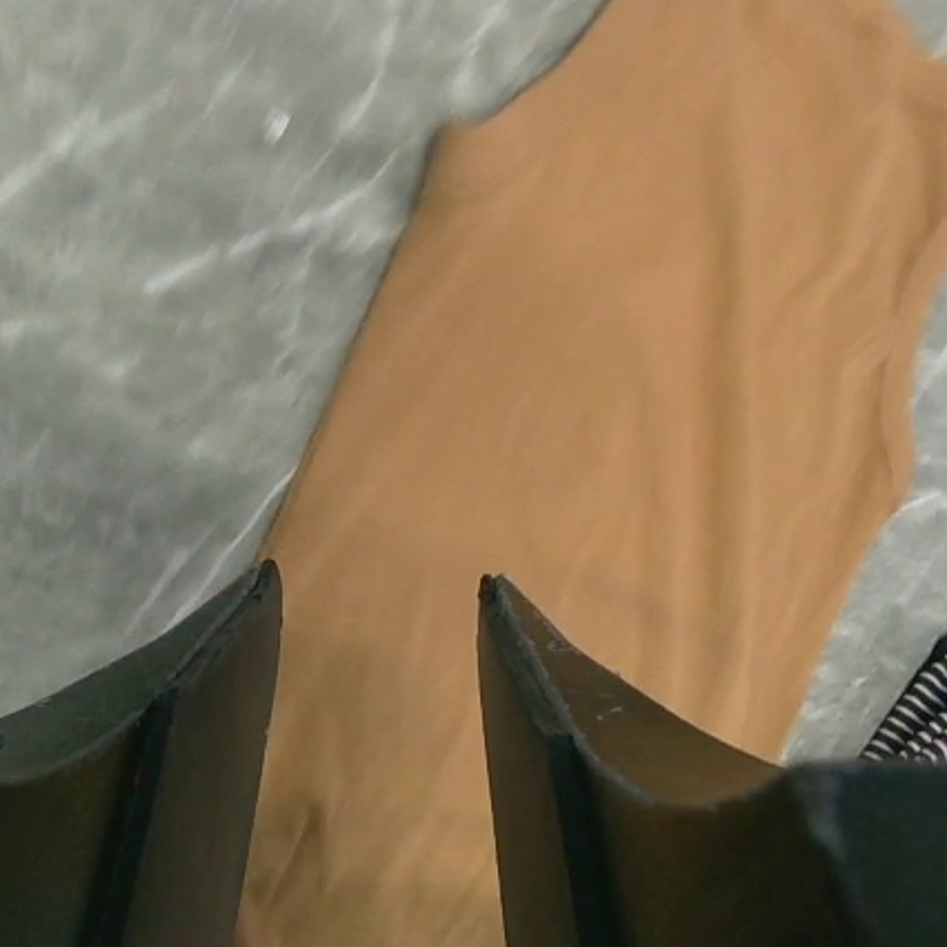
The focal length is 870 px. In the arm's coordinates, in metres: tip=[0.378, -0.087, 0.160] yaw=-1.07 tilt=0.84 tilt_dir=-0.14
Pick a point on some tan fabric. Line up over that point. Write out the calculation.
Tan fabric: at (625, 387)
Going straight down, the gripper lands at: (129, 446)
Error right in the image ≈ 0.210 m
Error up in the image ≈ 0.007 m
Image right, in the arm's axes = (cos(yaw), sin(yaw)) = (cos(-1.07), sin(-1.07)) = (0.480, -0.877)
Image up, in the arm's axes = (-sin(yaw), cos(yaw)) = (0.877, 0.480)
Move = error right × image right + error up × image up = 0.210 × (0.480, -0.877) + 0.007 × (0.877, 0.480) = (0.107, -0.181) m
New position = tip + move = (0.378, -0.087) + (0.107, -0.181) = (0.485, -0.268) m
Length of the move = √(0.107² + (-0.181)²) = 0.210 m
Lined up already (within 0.02 m)? 0.210 ≥ 0.02, so no
